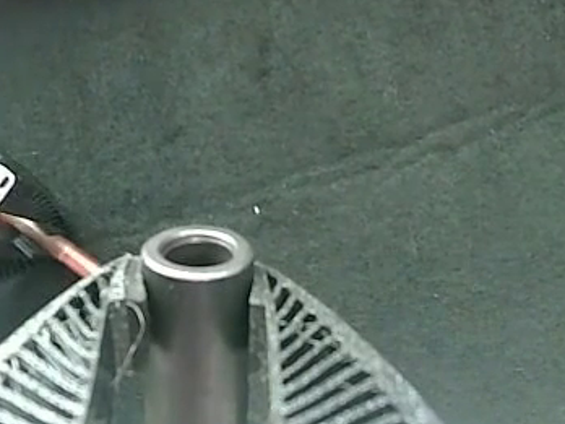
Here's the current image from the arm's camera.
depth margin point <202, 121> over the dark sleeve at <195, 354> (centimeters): 18.1
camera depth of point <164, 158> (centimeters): 31.3
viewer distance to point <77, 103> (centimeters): 33.4
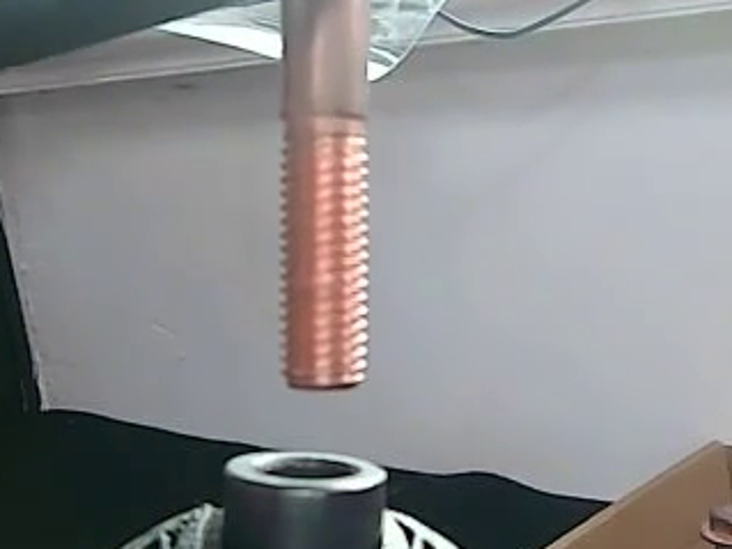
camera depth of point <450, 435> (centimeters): 69.3
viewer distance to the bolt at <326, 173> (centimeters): 12.5
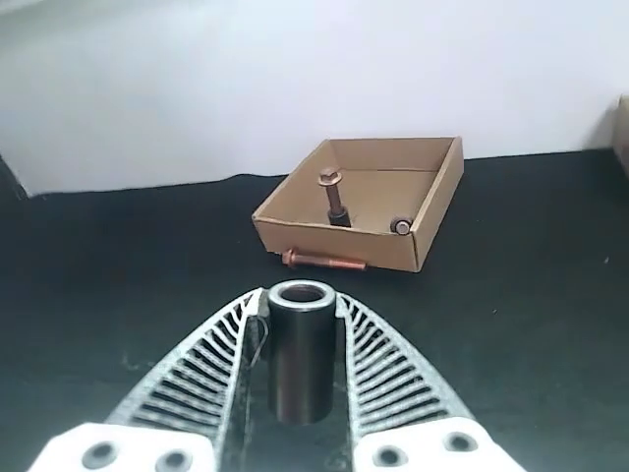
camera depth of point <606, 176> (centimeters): 39.9
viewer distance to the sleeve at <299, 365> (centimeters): 12.4
